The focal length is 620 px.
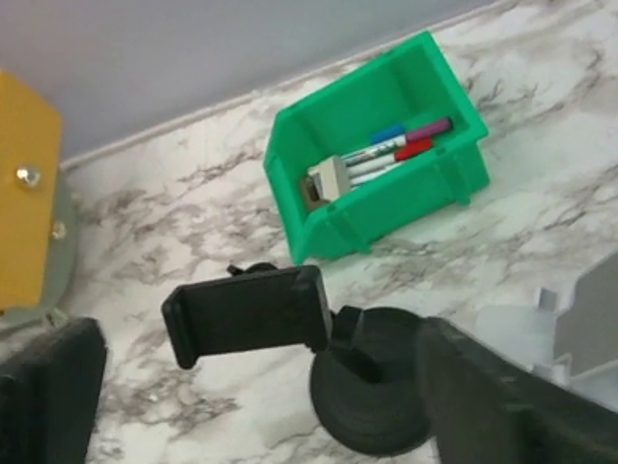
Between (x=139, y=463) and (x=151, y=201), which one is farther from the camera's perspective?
(x=151, y=201)

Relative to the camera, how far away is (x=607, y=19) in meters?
0.538

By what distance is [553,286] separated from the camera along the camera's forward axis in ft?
1.493

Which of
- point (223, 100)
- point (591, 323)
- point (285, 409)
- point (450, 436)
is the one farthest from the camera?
point (223, 100)

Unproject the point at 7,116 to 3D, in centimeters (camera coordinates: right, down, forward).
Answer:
(-27.7, -10.6, 56.0)

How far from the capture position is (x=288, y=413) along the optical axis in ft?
1.620

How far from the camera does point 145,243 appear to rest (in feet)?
2.110

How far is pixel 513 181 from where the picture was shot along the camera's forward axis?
505 mm

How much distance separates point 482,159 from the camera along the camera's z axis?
1.575ft

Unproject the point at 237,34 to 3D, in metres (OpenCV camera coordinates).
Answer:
(-0.071, -0.196, 0.621)

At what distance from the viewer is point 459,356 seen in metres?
0.115

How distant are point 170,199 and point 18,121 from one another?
0.546 ft

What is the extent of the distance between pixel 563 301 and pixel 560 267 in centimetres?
2.7

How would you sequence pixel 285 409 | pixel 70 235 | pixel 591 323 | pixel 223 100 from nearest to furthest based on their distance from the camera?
pixel 591 323 → pixel 285 409 → pixel 70 235 → pixel 223 100

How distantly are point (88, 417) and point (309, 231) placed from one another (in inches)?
13.80

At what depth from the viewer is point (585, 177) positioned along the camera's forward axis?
0.483m

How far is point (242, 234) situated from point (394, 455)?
25.3cm

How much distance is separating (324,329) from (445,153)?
0.214m

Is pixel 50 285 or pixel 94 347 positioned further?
pixel 50 285

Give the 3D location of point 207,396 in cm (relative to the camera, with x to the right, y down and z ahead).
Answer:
(-8.8, 14.2, 53.1)

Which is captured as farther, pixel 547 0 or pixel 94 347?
pixel 547 0

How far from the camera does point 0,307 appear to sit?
1.716 feet

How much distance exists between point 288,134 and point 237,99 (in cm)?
16.2
